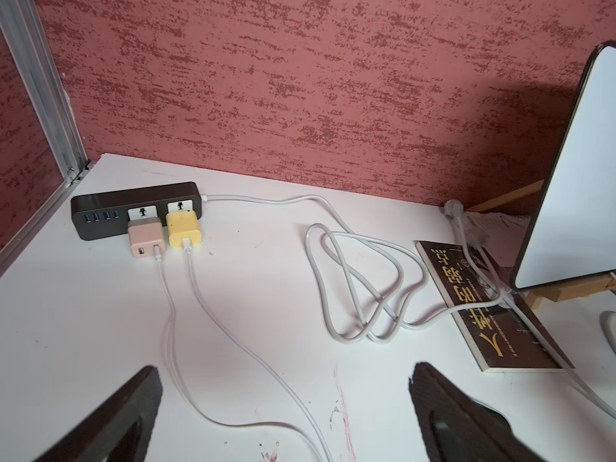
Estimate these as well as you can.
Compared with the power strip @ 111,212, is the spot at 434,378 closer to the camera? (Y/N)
Y

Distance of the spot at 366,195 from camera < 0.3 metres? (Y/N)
N

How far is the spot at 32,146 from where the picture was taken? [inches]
approximately 14.2 inches

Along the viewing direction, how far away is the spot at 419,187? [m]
approximately 0.583 metres

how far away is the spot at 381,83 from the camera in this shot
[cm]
approximately 43.1 centimetres

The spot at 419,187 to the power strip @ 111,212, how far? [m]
approximately 0.565 metres

